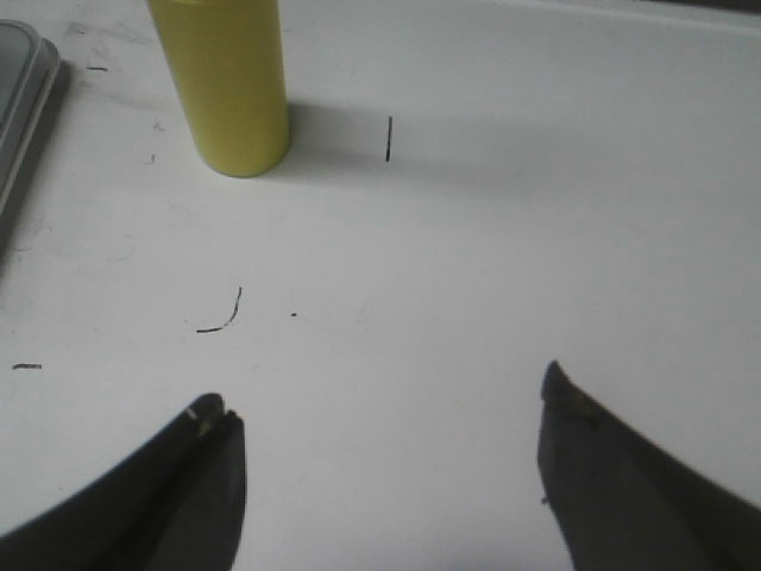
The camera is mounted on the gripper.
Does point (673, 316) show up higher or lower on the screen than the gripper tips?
Higher.
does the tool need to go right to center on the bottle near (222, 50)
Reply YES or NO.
NO.
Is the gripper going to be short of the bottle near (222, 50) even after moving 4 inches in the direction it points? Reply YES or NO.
YES.
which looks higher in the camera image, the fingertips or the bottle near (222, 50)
The bottle near (222, 50).
